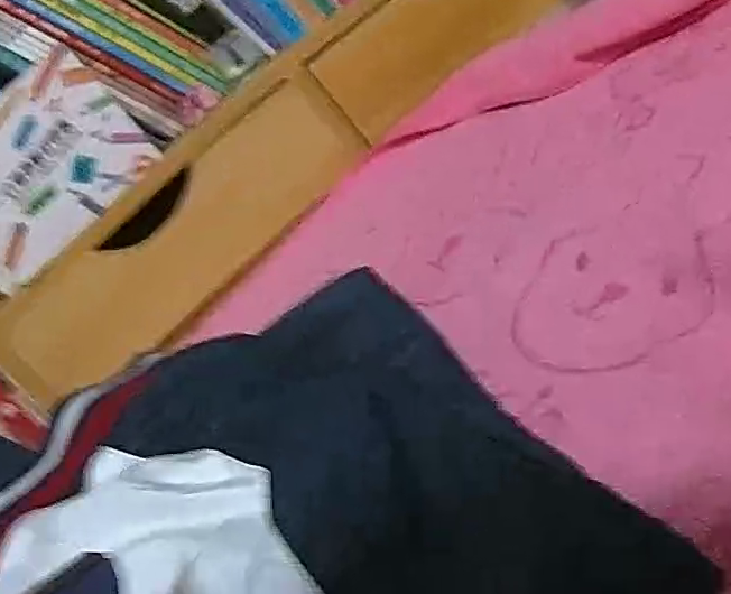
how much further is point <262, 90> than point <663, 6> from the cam 12.7 centimetres.
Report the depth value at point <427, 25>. 49.7 centimetres.
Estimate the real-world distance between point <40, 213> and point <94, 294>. 5.7 centimetres.
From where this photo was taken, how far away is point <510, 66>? 43.5 centimetres.
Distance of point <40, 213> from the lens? 46.1 centimetres.
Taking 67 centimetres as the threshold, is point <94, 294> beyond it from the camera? No.
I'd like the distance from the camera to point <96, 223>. 47.0 centimetres.
